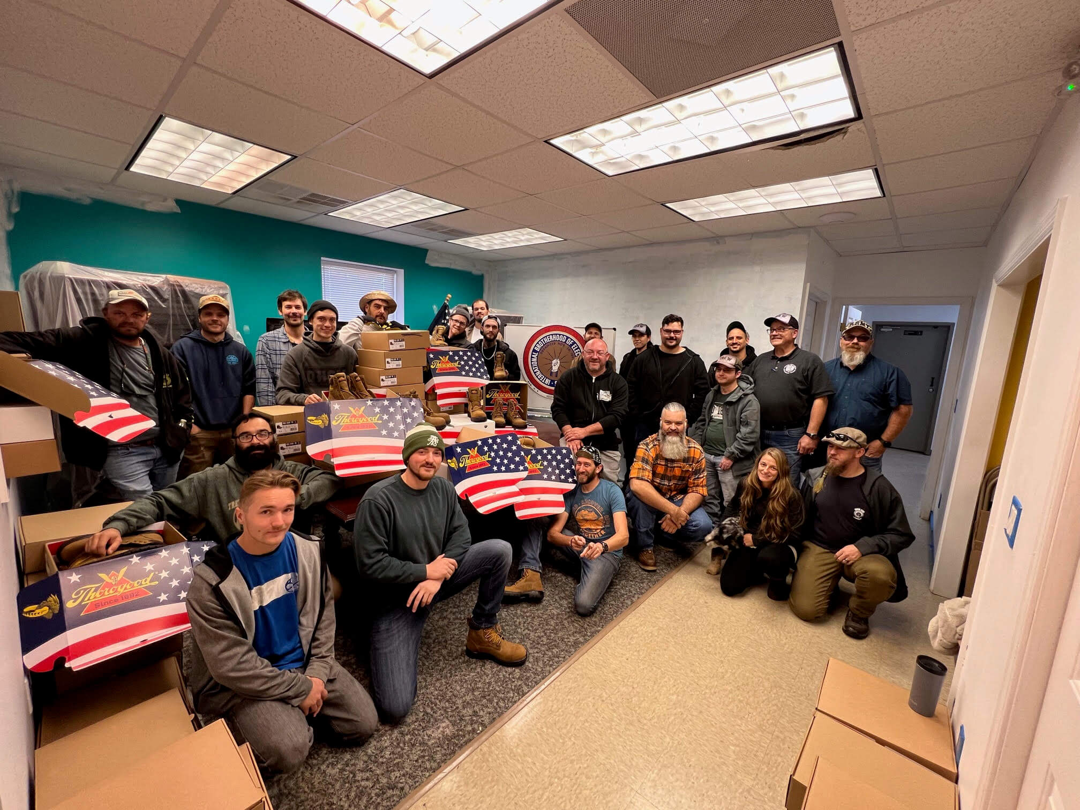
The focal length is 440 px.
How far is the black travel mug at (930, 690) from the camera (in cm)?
150.6
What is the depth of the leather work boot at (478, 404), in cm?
346.9
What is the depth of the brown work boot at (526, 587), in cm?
268.4
